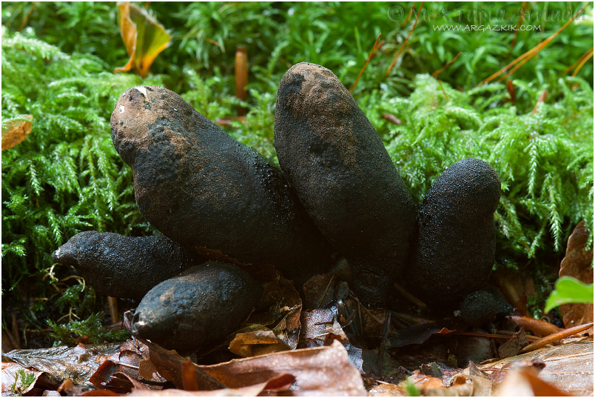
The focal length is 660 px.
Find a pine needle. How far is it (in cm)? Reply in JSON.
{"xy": [365, 64], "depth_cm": 20.0}
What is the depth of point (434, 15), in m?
0.24
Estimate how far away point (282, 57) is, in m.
0.24
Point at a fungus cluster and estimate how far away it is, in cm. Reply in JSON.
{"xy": [278, 214], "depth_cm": 14.6}
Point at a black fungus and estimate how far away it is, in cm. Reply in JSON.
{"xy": [343, 176], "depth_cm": 13.6}
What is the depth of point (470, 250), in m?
0.15
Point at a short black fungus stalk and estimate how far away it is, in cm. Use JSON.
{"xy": [124, 261], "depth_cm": 14.7}
